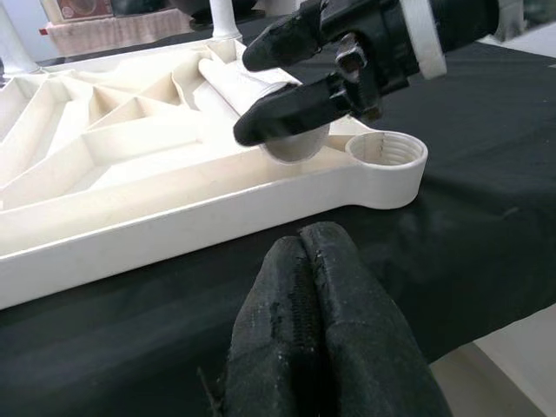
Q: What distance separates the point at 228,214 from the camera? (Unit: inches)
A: 8.0
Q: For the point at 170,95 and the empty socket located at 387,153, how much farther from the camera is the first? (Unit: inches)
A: 6.7
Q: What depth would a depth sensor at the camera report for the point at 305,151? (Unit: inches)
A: 8.2
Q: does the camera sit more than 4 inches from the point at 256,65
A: Yes
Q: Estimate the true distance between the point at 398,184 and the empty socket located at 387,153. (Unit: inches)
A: 1.4
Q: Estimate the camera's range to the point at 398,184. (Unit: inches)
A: 8.4
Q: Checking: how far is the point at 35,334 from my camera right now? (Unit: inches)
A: 6.8
